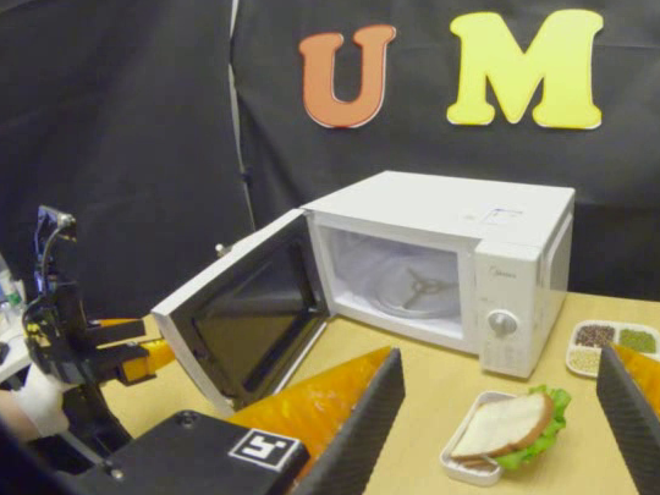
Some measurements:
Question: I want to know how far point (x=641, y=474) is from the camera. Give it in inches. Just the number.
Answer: 2.6

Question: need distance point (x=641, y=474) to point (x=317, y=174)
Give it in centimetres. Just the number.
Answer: 112.8

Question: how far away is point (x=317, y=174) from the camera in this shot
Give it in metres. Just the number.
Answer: 1.142

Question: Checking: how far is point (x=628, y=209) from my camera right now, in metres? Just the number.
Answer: 0.626

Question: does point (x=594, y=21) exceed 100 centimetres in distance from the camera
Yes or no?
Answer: No

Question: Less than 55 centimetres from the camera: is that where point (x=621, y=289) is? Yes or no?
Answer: No

